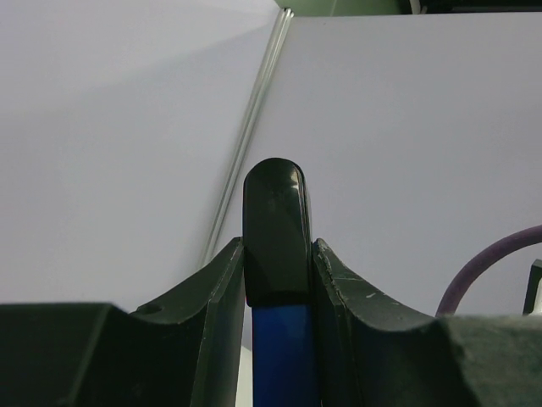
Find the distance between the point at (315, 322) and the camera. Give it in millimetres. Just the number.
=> 99
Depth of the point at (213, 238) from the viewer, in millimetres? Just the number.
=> 1021
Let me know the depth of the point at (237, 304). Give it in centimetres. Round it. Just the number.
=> 10
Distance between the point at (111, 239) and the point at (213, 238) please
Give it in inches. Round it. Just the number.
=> 13
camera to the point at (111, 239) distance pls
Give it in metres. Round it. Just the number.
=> 0.74
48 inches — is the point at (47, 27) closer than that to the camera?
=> Yes
